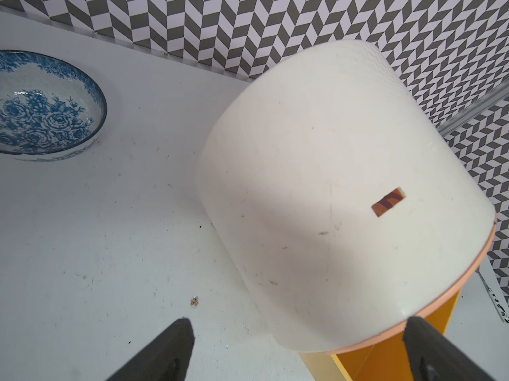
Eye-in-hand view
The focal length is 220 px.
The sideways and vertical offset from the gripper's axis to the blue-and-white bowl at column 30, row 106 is 29.8 cm left and 6.1 cm up.
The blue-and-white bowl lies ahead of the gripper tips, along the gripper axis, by 21.2 cm.
